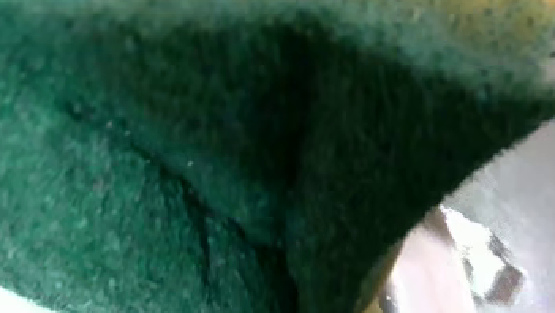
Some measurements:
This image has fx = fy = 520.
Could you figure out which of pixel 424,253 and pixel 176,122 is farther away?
Pixel 424,253
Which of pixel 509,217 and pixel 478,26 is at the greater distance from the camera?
Pixel 509,217
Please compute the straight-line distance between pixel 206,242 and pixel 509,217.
9.5 centimetres
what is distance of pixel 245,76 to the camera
7.2 centimetres
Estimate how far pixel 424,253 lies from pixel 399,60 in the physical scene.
6.5 centimetres
